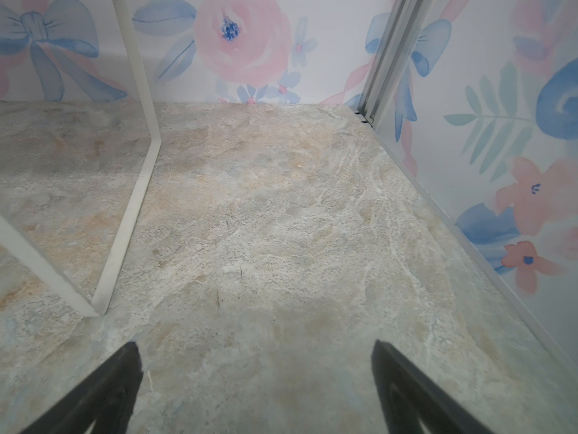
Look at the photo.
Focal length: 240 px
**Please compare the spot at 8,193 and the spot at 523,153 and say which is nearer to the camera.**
The spot at 8,193.

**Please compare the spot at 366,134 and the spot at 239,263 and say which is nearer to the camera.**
The spot at 239,263.

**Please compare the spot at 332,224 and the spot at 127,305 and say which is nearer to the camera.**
The spot at 127,305.

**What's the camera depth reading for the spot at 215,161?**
27.8 cm.

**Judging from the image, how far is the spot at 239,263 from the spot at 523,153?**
30.2 cm.

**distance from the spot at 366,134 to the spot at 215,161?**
22.9 cm.

